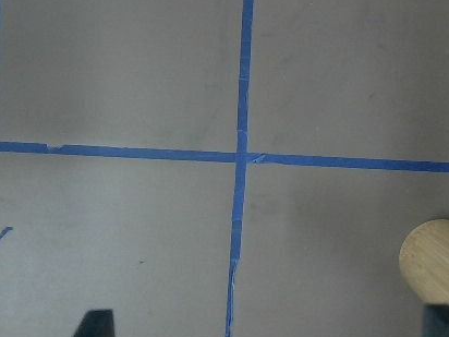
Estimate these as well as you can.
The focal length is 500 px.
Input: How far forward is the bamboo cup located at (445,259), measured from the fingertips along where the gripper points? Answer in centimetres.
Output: 25.7 centimeters
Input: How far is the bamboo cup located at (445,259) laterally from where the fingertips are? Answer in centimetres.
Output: right by 16.9 centimeters
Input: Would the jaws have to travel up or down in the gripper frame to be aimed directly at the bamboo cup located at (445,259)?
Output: down
